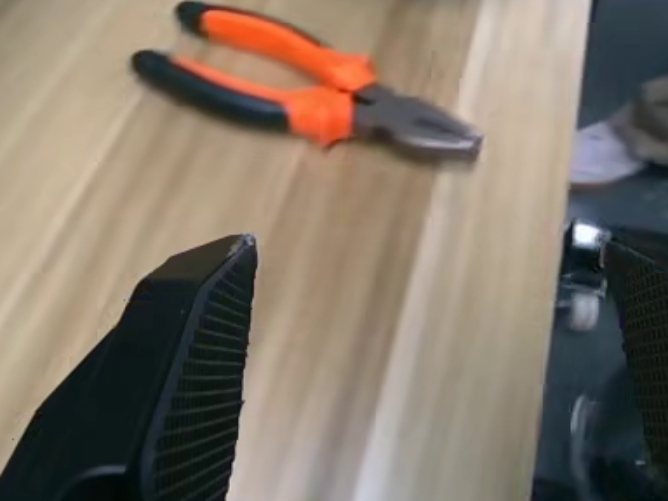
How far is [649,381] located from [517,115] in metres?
0.21

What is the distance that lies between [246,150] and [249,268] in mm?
180

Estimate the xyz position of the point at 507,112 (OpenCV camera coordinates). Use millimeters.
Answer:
(74, -59, 287)

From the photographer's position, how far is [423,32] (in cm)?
31.1

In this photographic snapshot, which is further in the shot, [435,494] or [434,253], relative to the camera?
[434,253]

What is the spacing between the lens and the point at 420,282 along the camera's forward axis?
24.8 cm

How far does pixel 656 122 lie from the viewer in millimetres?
1038

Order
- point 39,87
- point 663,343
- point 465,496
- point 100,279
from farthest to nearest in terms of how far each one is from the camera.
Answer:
point 39,87
point 100,279
point 465,496
point 663,343

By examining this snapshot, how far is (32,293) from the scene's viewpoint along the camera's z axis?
0.816 ft

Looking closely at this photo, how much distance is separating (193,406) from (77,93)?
0.834 feet

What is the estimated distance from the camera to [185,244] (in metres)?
0.26

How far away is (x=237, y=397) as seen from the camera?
0.09 metres

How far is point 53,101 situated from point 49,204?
0.05 meters

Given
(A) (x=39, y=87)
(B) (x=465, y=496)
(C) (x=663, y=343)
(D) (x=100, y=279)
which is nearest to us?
(C) (x=663, y=343)

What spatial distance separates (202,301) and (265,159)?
20.1cm

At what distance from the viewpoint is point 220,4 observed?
322 millimetres

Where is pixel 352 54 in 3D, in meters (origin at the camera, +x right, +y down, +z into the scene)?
(0.008, -0.084, 0.289)

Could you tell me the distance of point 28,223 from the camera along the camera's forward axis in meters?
0.26

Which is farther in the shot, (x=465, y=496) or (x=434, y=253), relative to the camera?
(x=434, y=253)

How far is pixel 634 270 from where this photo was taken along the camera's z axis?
96mm

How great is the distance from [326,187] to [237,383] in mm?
179

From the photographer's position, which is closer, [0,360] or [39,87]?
[0,360]

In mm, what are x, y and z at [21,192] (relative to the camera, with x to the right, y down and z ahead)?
(-120, -23, 270)
